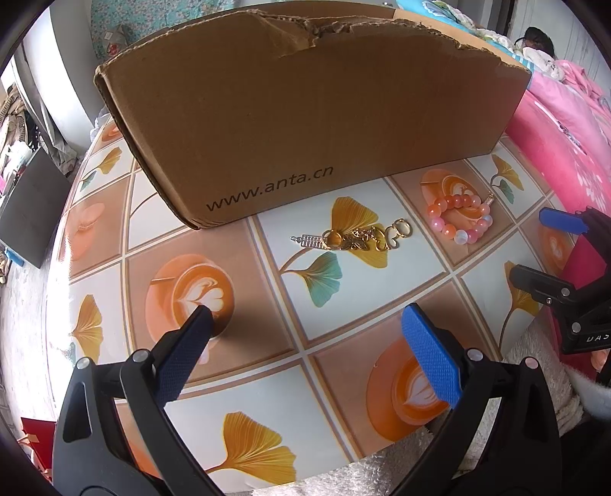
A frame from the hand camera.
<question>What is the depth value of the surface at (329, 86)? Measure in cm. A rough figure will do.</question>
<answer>Close to 8 cm.</answer>
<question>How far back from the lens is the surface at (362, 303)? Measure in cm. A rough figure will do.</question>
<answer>Approximately 12 cm.</answer>
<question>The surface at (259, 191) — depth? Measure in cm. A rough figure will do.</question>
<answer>Roughly 13 cm.</answer>
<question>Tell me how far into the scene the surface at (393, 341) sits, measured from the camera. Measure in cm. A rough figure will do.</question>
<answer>Its depth is about 11 cm.</answer>
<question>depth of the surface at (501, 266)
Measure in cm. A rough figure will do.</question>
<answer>Close to 13 cm.</answer>
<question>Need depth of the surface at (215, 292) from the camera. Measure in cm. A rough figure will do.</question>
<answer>Somewhere near 12 cm.</answer>
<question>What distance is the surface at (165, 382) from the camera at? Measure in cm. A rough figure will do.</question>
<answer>Depth: 6 cm.</answer>
